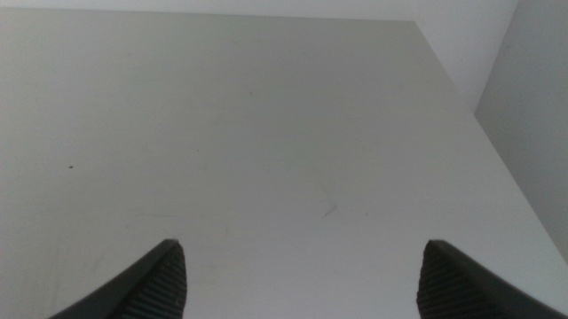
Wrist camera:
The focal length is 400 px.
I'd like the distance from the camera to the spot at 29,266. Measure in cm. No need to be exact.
26
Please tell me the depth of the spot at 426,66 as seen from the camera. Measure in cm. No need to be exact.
51
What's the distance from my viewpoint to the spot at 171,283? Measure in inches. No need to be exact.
4
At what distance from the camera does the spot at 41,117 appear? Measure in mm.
393
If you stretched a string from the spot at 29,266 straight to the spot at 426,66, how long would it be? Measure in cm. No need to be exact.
47
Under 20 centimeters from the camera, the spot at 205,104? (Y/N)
N
